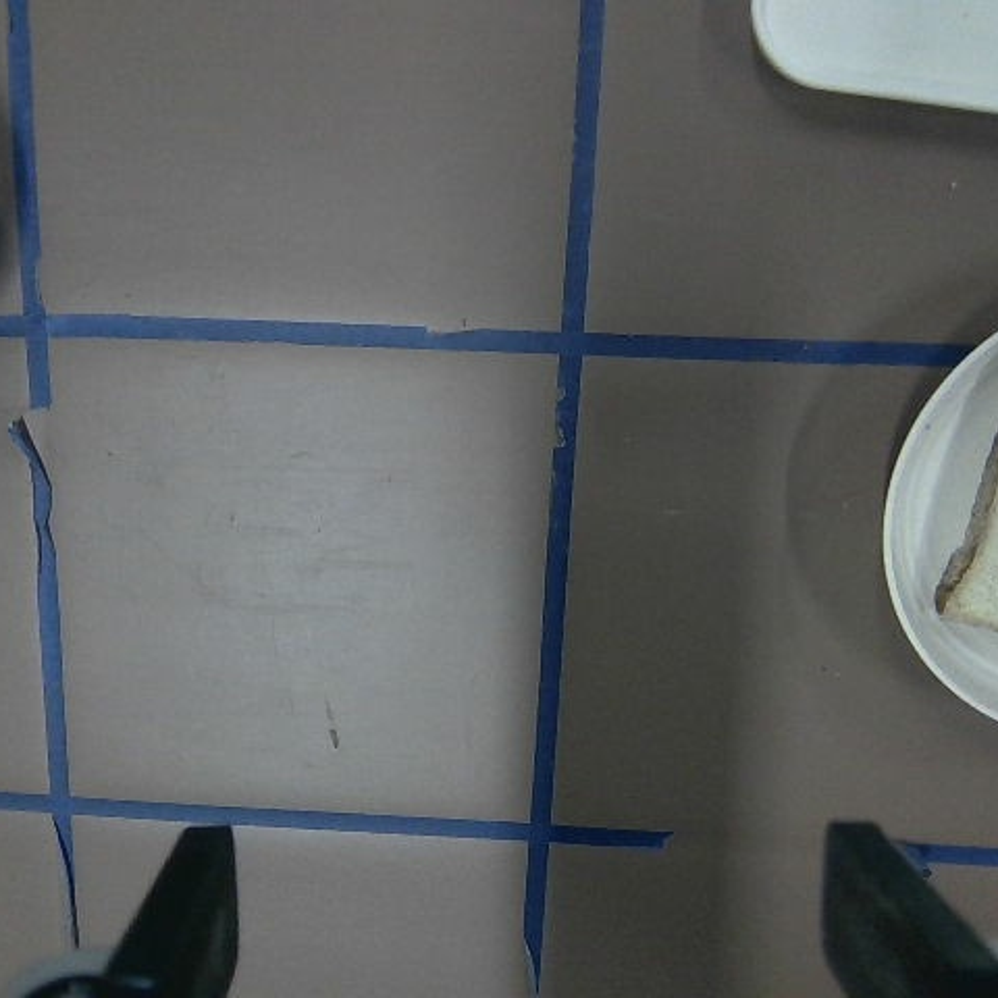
fingertip approach distance the plate near (928, 562) ... 27 cm.
the plate near (928, 562) L/R of the jaws ... Right.
